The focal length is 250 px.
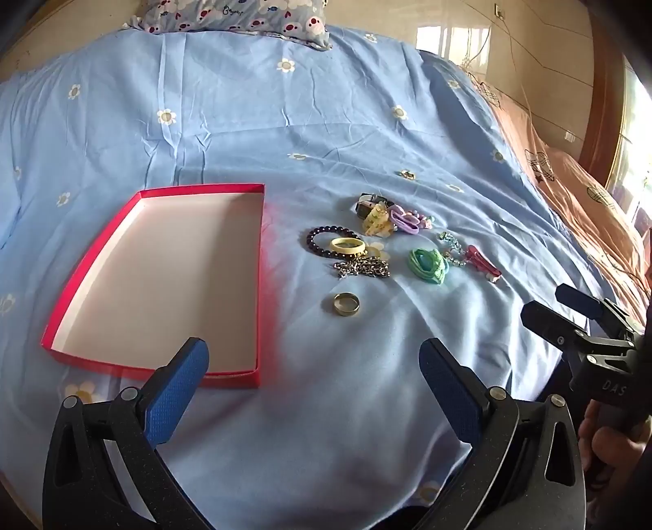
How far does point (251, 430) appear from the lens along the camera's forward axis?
128 millimetres

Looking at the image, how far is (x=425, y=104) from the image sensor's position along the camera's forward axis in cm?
59.2

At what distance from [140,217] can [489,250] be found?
51.2 cm

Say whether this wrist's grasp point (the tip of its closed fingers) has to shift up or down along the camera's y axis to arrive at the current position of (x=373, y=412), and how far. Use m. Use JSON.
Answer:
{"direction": "down", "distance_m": 0.060}

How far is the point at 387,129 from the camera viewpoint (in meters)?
0.568

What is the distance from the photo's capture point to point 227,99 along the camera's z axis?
474mm

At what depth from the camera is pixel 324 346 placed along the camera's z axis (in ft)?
0.599

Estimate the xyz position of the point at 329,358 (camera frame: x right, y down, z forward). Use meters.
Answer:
(0.011, 0.065, 0.174)

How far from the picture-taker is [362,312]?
0.683 feet

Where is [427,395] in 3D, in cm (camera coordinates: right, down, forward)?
(8.0, 9.0, 14.8)

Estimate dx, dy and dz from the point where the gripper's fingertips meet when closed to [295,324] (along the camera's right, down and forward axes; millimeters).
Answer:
(-15, 11, 69)

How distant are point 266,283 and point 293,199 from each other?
0.176m

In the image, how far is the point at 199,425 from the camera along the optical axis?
0.129 m

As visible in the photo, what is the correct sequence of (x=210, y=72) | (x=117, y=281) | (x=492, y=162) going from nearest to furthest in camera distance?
(x=117, y=281) < (x=210, y=72) < (x=492, y=162)

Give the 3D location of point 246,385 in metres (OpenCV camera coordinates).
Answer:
(-0.046, 0.080, 0.153)

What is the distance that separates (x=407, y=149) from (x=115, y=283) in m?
0.656

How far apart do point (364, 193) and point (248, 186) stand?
18.0 centimetres

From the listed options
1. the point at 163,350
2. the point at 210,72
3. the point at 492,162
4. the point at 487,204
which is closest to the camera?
the point at 163,350

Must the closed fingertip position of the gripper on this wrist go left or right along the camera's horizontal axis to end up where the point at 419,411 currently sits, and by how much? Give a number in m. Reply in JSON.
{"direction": "right", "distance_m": 0.072}

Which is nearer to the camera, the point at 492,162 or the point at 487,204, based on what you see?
the point at 487,204

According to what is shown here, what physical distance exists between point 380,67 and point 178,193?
2.130ft

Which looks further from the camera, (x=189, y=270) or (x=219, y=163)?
(x=219, y=163)

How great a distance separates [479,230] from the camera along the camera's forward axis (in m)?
0.330

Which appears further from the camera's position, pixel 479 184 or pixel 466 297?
pixel 479 184

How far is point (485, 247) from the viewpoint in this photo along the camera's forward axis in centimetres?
29.6

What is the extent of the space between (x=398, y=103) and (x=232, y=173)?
49.6cm

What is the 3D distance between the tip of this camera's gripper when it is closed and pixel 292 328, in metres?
0.068
